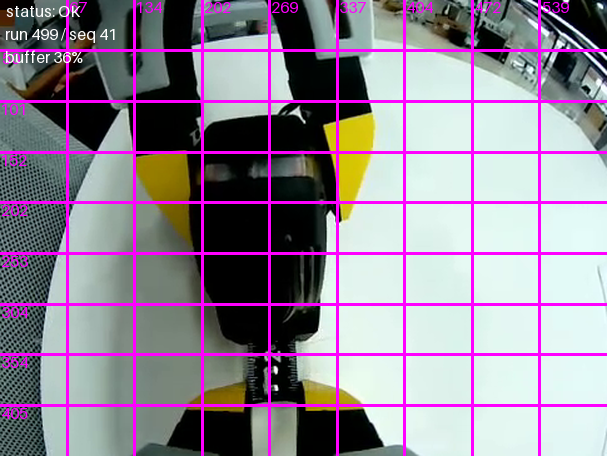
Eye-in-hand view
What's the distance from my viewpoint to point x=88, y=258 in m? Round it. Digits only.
0.14
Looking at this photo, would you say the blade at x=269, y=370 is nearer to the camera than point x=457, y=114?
Yes.
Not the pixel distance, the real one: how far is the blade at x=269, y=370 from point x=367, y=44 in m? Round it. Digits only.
0.14
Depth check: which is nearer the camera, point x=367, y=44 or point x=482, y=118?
point x=367, y=44
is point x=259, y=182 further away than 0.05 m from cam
Yes.
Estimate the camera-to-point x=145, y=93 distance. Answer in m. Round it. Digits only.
0.07
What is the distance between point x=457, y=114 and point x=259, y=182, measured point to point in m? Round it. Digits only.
0.29
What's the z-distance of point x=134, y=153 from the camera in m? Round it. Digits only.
0.08
